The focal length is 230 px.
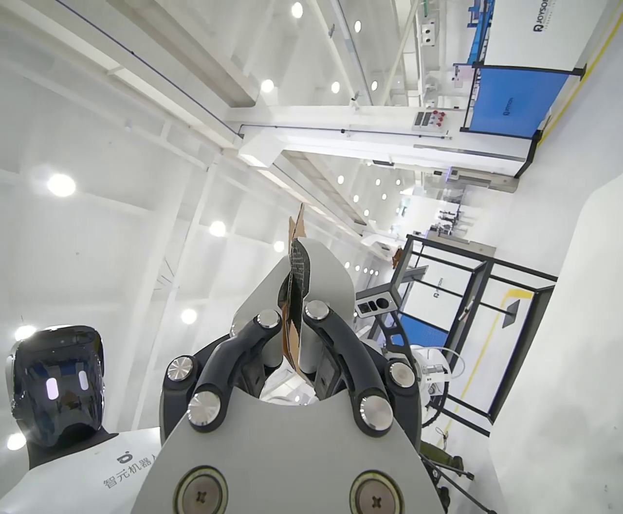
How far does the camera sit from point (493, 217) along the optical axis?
3771 mm

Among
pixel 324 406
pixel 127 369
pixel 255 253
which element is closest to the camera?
pixel 324 406

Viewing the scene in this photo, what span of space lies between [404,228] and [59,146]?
582.0 cm

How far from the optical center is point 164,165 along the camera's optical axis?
2.838 meters

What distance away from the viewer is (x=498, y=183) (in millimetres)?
3485

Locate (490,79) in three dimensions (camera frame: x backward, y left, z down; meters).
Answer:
(-2.538, -2.295, -1.992)

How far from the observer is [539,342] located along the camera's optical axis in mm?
442

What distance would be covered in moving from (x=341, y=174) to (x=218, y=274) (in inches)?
123.73

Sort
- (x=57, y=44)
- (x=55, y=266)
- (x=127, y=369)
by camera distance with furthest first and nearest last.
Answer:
1. (x=127, y=369)
2. (x=55, y=266)
3. (x=57, y=44)

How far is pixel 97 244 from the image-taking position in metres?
2.544

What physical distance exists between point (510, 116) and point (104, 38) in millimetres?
4581

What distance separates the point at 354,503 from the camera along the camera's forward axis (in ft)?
0.140

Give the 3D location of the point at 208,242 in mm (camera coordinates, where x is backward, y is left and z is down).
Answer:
(-3518, 1342, -72)

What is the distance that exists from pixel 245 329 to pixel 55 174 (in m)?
3.158

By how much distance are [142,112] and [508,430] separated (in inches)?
138.31

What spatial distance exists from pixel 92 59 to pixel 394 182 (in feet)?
18.018

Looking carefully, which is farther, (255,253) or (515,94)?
(255,253)

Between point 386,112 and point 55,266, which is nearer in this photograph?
point 55,266

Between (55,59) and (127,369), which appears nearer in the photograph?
(55,59)

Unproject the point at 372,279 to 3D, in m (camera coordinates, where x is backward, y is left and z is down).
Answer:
(-6.397, -2.015, 0.879)

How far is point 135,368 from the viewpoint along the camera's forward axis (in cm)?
311.4

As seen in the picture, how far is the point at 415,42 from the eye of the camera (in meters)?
4.230

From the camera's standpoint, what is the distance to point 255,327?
83 millimetres
